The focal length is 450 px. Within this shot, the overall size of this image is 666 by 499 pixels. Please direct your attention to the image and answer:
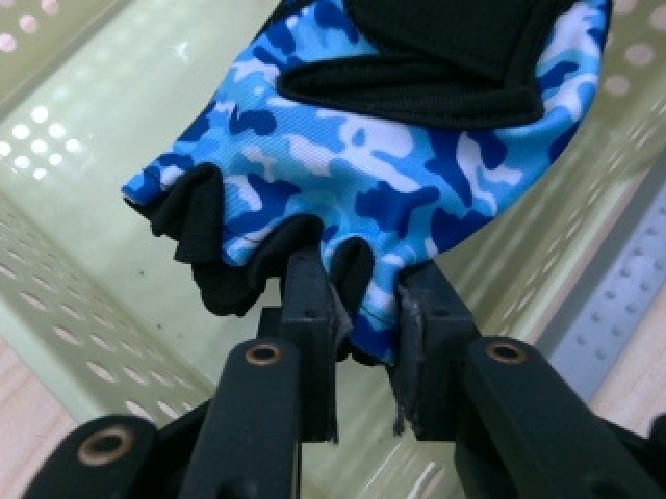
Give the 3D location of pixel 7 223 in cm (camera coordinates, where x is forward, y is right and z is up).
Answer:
(17.1, -12.7, 1.0)

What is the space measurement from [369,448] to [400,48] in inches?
5.21

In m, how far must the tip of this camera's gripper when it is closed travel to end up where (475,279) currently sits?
0.08

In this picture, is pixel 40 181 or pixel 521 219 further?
pixel 40 181

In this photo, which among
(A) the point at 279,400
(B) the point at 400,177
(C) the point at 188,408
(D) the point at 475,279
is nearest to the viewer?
(A) the point at 279,400

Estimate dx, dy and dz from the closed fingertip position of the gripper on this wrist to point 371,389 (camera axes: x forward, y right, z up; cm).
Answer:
(5.5, 0.8, -4.5)

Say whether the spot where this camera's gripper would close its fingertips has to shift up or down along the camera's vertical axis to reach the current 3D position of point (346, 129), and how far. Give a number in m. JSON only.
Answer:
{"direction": "up", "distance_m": 0.030}

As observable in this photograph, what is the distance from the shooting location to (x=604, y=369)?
0.09 m

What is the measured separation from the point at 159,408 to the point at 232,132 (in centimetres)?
7.7

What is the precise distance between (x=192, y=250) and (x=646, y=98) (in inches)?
7.11

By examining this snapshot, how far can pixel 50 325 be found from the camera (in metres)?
0.12

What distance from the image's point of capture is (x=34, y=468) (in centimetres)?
17.2

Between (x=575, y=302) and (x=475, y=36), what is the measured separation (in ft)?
0.20

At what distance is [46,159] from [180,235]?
0.575 feet

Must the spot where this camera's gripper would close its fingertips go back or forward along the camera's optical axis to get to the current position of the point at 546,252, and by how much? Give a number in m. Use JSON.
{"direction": "forward", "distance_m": 0.053}

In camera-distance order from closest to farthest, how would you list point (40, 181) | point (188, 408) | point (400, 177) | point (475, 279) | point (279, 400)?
point (279, 400)
point (400, 177)
point (188, 408)
point (475, 279)
point (40, 181)

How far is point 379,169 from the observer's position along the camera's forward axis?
0.280ft

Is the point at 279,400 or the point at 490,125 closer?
the point at 279,400

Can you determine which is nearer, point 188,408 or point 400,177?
point 400,177

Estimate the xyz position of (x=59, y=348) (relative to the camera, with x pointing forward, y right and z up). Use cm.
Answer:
(10.7, -6.6, -2.4)

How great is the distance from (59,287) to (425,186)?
0.13 metres

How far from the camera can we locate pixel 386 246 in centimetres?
8.9

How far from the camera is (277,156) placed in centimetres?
8.6

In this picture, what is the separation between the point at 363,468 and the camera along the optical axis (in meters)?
0.16

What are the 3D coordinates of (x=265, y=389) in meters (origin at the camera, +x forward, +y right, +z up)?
(0.061, -0.009, -0.019)

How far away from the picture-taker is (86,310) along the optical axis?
0.15 metres

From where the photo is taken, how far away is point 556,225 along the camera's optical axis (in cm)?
18.1
